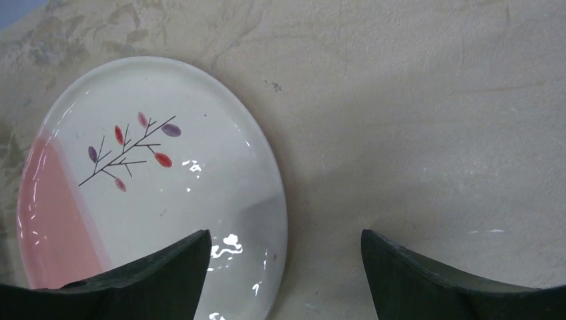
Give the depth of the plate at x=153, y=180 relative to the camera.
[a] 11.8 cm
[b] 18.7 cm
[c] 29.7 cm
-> b
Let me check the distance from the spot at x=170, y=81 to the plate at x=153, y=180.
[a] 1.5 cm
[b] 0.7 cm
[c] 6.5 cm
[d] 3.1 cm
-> c
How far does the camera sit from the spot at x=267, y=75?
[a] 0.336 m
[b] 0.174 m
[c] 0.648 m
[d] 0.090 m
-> b
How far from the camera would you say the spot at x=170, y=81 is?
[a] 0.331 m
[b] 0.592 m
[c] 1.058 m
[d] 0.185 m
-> d
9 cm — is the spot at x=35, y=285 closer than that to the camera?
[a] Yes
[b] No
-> b
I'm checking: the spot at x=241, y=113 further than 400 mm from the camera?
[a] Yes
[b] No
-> b
